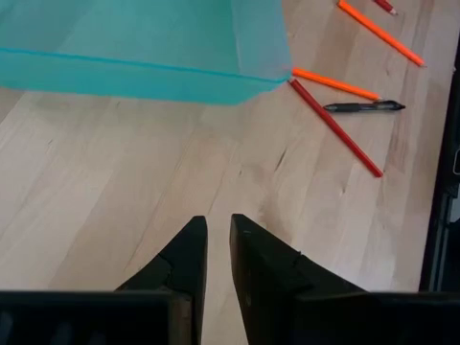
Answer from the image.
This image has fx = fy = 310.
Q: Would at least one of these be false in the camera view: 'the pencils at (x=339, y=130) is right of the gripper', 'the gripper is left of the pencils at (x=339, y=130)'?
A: no
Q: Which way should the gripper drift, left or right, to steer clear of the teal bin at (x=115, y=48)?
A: right
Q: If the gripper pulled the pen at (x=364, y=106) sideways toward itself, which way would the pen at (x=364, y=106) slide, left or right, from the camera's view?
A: left
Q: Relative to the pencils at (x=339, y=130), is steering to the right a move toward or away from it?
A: toward
